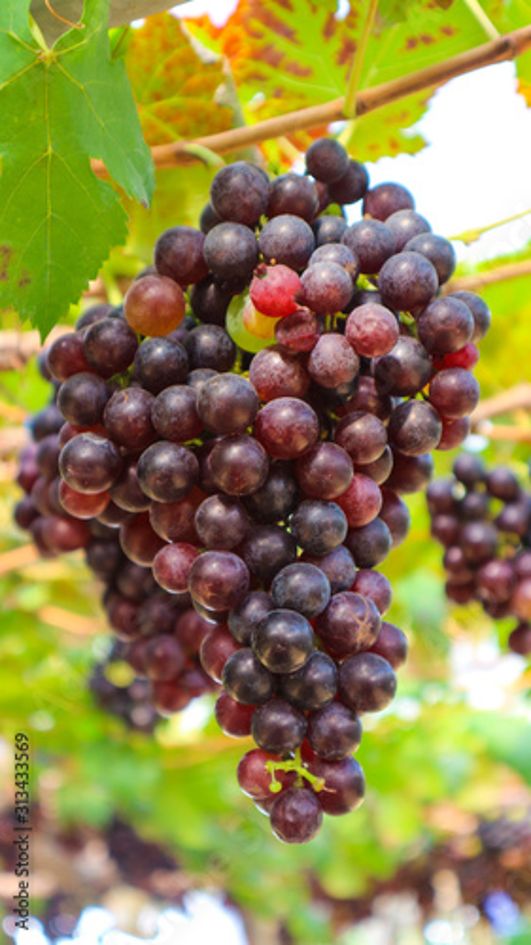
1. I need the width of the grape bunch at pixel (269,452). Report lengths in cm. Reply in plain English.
From the image, the width of the grape bunch at pixel (269,452) is estimated at 11.9 cm.
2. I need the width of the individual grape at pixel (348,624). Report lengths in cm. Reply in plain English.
From the image, the width of the individual grape at pixel (348,624) is estimated at 1.9 cm.
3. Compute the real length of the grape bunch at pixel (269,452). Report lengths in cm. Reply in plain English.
In real life, the grape bunch at pixel (269,452) is about 21.2 cm long.
